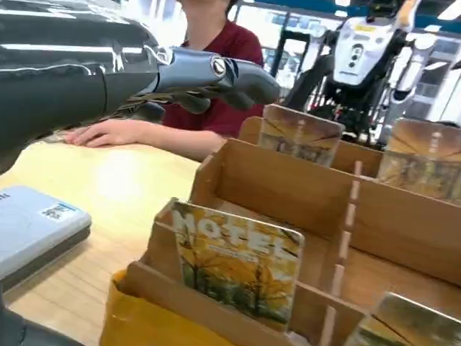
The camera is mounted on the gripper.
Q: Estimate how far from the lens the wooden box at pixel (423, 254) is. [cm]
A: 20 centimeters
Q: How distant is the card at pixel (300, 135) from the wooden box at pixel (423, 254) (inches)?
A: 4 inches
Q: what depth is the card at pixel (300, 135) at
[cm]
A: 22 centimeters
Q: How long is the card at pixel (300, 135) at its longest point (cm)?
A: 5 centimeters
